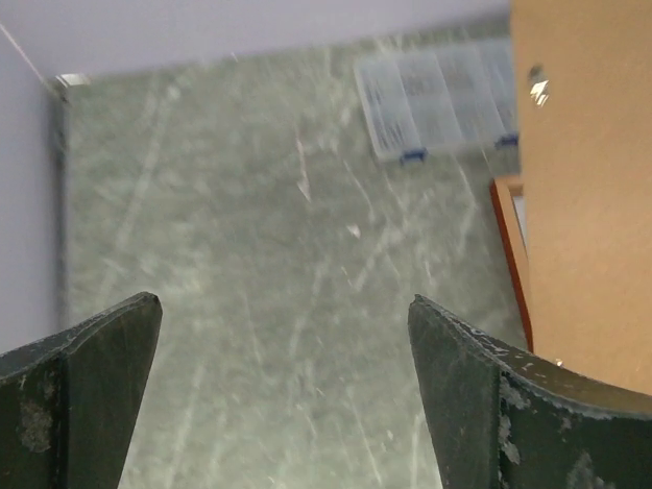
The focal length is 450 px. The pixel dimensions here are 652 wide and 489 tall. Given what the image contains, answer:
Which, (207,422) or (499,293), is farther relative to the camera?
(499,293)

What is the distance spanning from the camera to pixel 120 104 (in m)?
0.560

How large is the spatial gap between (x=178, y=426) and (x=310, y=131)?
1.213ft

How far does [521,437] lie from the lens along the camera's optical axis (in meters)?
0.075

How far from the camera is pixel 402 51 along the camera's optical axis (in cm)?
56.5

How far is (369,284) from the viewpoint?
1.661 feet

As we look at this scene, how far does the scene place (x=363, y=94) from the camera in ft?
1.773

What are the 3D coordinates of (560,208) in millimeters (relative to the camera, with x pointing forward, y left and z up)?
(296, -150, 23)

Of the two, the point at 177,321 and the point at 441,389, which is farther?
the point at 177,321

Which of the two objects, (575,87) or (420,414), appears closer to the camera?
(575,87)

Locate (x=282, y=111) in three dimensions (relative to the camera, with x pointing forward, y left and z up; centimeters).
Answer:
(57.0, 5.6, 16.9)

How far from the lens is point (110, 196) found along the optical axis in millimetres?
519

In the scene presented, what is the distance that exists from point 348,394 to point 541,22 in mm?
362

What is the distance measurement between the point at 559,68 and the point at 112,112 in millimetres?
499

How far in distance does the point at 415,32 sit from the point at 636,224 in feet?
1.492

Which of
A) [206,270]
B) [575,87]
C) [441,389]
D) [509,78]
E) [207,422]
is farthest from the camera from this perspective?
[509,78]

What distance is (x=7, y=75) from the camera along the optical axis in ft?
1.559

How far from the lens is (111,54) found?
55.1 centimetres

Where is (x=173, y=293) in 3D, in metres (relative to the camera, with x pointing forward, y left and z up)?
(0.488, 0.169, -0.054)

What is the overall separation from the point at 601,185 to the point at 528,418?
25.1 centimetres

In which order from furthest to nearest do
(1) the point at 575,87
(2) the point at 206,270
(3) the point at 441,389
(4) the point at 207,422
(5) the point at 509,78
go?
(5) the point at 509,78
(2) the point at 206,270
(4) the point at 207,422
(1) the point at 575,87
(3) the point at 441,389

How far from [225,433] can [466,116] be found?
1.450ft

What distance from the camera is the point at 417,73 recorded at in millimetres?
555
